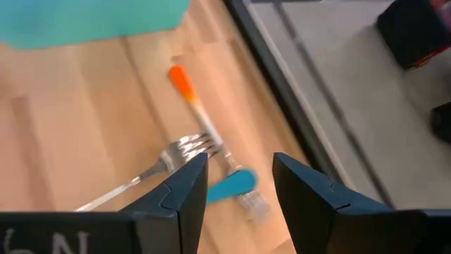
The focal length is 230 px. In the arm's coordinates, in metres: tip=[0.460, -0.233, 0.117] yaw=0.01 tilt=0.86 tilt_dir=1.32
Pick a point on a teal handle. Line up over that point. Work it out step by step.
Teal handle: at (229, 187)
Going straight down, the gripper lands at: (199, 199)
Offset right in the image: about 0.026 m
Offset up in the image: about 0.012 m
Image right, in the arm's axes = (cos(yaw), sin(yaw)) = (cos(0.01), sin(0.01)) = (1.000, 0.010)
Image up, in the arm's axes = (-sin(yaw), cos(yaw)) = (-0.010, 1.000)
Move = offset right * image right + offset up * image up = 0.026 * (1.000, 0.010) + 0.012 * (-0.010, 1.000) = (0.026, 0.012) m
Goal = tip + move = (0.460, -0.233) + (0.026, 0.012) = (0.486, -0.221) m
Distance to move = sqrt(0.026^2 + 0.012^2) = 0.029 m
Lined up to begin with (within 0.02 m)? 0.029 >= 0.02, so no
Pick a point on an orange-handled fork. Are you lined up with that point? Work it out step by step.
Orange-handled fork: at (184, 83)
Going straight down, the gripper lands at: (199, 199)
Offset right in the image: about -0.023 m
Offset up in the image: about 0.113 m
Image right, in the arm's axes = (cos(yaw), sin(yaw)) = (cos(0.01), sin(0.01)) = (1.000, 0.010)
Image up, in the arm's axes = (-sin(yaw), cos(yaw)) = (-0.010, 1.000)
Move = offset right * image right + offset up * image up = -0.023 * (1.000, 0.010) + 0.113 * (-0.010, 1.000) = (-0.024, 0.113) m
Goal = tip + move = (0.460, -0.233) + (-0.024, 0.113) = (0.436, -0.120) m
Distance to move = sqrt((-0.024)^2 + 0.113^2) = 0.116 m
Lined up (within 0.02 m)? 0.116 >= 0.02, so no
